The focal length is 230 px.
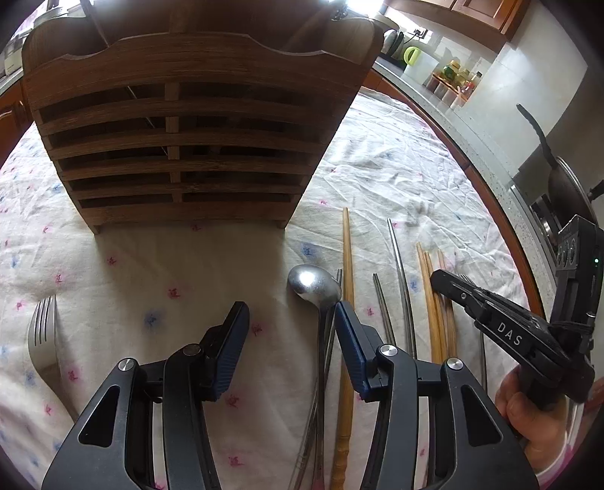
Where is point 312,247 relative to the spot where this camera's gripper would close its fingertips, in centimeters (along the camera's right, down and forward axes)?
(1.5, -3.5, 3.0)

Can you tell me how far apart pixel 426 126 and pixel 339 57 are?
1.661ft

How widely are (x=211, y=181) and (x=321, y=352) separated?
0.112m

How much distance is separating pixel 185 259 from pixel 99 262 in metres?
0.058

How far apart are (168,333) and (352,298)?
0.376 feet

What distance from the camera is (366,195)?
0.210m

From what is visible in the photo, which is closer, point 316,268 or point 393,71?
point 316,268

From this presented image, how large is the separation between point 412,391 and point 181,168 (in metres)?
0.126

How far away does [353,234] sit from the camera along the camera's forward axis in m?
0.179

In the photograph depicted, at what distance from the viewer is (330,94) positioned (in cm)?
7.9

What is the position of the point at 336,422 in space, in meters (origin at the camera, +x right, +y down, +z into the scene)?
(0.026, 0.100, 0.104)

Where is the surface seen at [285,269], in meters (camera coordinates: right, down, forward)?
(-0.003, 0.014, 0.145)

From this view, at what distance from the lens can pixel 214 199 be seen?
124 millimetres

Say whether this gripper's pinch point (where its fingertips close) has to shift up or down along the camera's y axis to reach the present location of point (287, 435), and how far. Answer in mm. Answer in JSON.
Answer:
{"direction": "down", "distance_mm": 66}

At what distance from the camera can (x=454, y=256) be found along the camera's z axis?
212 mm

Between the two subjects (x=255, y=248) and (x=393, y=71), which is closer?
(x=255, y=248)

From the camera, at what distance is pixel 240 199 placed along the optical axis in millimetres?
129

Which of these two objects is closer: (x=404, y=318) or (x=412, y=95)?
(x=404, y=318)

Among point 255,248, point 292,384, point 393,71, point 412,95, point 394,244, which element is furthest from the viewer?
point 393,71

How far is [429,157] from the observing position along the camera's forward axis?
1.094ft

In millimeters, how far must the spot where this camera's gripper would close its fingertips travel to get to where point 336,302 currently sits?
30

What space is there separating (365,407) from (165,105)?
18.5cm

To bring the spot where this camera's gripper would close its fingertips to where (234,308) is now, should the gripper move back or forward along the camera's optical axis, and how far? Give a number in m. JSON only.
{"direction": "back", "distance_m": 0.024}

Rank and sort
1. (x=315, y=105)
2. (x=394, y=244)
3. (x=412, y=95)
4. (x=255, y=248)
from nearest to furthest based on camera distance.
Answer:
(x=315, y=105) → (x=255, y=248) → (x=394, y=244) → (x=412, y=95)

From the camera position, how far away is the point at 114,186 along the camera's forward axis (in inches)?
3.61

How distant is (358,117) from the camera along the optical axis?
0.313m

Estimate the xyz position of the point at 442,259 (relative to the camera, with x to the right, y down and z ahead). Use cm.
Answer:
(15.6, 1.3, 20.2)
